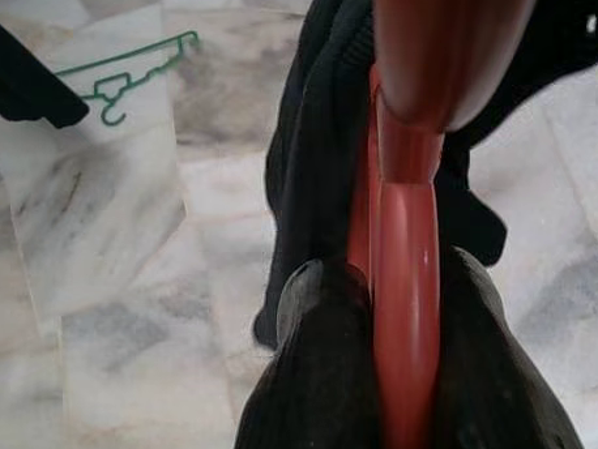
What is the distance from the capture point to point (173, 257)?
874 millimetres

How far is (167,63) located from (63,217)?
0.338 m

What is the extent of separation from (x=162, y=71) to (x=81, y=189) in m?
0.264

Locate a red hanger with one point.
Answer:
(409, 200)

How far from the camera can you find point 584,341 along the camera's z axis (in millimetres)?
708

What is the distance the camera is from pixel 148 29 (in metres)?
1.068

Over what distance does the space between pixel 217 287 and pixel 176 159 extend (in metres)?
0.248

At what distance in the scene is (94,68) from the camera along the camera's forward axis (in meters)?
1.060

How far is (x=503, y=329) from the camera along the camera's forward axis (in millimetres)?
65

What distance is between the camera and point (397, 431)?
0.059m

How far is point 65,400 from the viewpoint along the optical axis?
2.720ft

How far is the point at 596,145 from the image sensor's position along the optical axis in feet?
2.665

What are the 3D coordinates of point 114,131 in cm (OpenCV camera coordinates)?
(-32.8, -16.6, 99.3)

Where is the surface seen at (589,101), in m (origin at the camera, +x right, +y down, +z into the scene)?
(0.482, -0.205, 0.841)

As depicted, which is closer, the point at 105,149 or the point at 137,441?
the point at 137,441

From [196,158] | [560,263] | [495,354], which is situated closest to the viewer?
[495,354]

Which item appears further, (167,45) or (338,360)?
(167,45)
